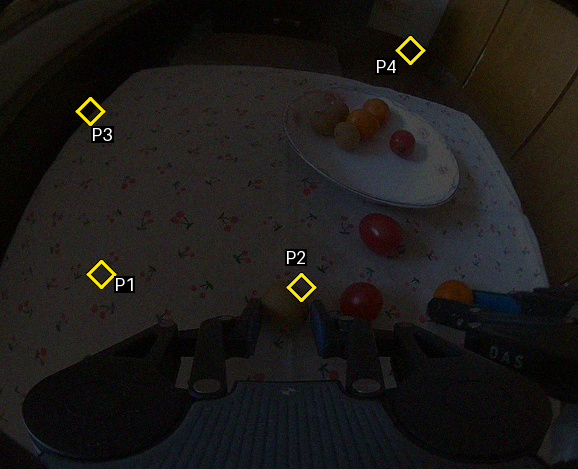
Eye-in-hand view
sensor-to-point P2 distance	187 mm
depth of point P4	1018 mm
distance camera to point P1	163 mm
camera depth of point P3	270 mm
